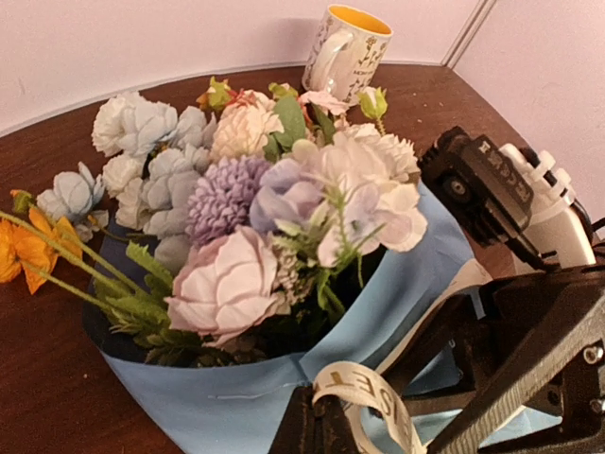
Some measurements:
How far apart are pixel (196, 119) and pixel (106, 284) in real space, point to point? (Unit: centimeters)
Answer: I'd say 15.8 centimeters.
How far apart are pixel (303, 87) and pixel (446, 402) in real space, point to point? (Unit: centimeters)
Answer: I'd say 41.3 centimeters.
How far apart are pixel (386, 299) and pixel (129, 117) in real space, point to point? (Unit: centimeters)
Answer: I'd say 22.1 centimeters.
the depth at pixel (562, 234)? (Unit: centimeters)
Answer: Pixel (562, 234) sits about 12.3 centimeters away.
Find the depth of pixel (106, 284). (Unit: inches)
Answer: 7.2 inches, roughly.
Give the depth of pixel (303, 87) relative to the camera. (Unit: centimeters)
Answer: Maybe 41.6 centimeters.
